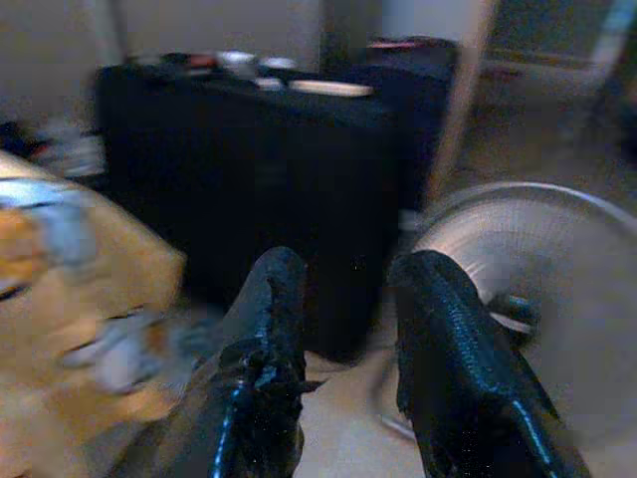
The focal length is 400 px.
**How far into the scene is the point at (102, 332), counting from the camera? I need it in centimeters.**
55.5cm

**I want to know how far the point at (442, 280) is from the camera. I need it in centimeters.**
8.1cm

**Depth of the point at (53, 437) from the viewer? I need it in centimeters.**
49.6cm

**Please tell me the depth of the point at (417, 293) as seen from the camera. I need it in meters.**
0.081m

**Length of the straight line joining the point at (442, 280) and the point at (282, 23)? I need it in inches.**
38.6in

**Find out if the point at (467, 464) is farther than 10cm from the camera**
No

